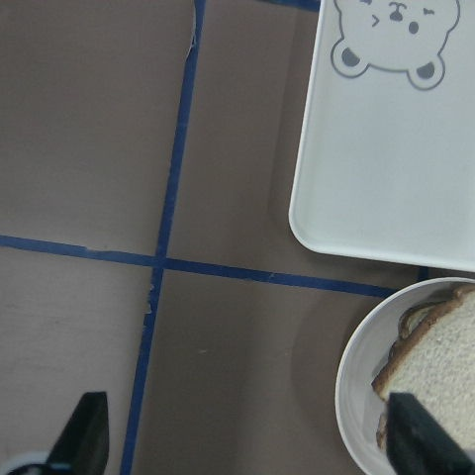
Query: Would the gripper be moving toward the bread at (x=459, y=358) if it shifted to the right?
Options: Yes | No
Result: Yes
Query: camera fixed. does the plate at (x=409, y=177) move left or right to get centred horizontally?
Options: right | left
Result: left
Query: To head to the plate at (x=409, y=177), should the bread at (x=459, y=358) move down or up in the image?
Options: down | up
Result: up
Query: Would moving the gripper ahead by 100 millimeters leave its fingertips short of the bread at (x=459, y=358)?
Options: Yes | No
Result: Yes
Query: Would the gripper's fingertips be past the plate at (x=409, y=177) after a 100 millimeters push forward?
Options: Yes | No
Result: No
